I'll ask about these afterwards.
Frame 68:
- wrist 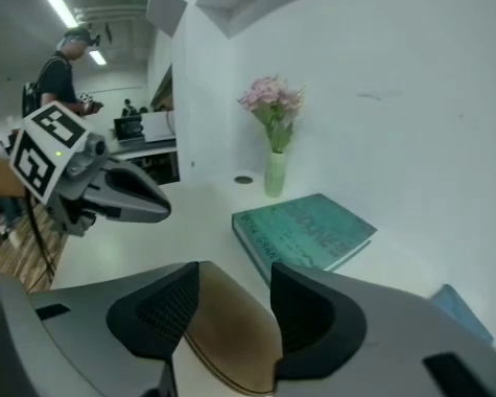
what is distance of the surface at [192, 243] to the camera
I'd estimate 28.0 cm.
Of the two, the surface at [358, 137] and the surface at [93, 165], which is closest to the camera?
Pretty sure it's the surface at [93, 165].
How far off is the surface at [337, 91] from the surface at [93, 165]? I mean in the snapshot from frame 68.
Roughly 44.7 cm.
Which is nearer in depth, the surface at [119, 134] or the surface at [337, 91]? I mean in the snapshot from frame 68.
Looks like the surface at [337, 91].
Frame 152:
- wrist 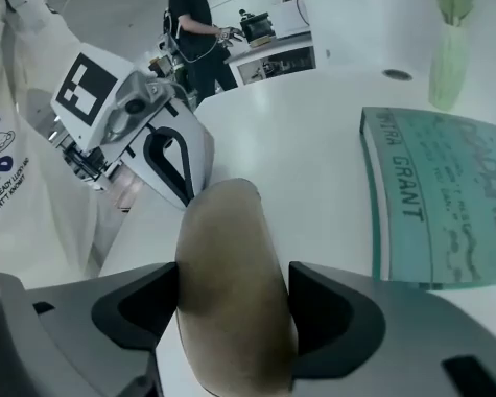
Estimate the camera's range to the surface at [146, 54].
Roughly 222.8 cm from the viewpoint.
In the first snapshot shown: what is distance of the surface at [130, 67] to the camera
Somewhere near 275.9 cm.
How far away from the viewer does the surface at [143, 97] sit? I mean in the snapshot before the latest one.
That's 337.6 cm.
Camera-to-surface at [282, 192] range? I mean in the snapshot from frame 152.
It's 16.6 cm away.
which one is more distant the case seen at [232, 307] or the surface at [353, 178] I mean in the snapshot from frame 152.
I'd go with the surface at [353, 178].
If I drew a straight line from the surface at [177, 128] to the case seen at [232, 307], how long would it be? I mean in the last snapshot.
Roughly 14.5 cm in a straight line.
